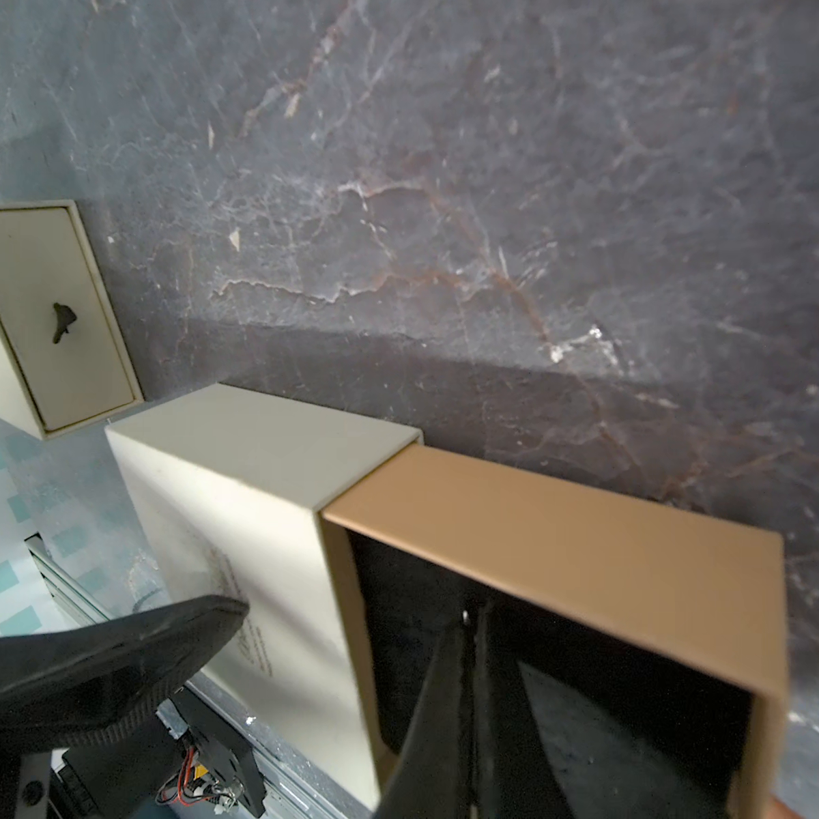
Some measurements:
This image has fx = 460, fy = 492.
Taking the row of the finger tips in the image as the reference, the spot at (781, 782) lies below it.
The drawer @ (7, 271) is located 196 mm from the end effector's fingertips.
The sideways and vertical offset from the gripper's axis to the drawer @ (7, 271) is 162 mm left and 53 mm up.
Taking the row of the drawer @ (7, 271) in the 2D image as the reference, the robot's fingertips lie below it.
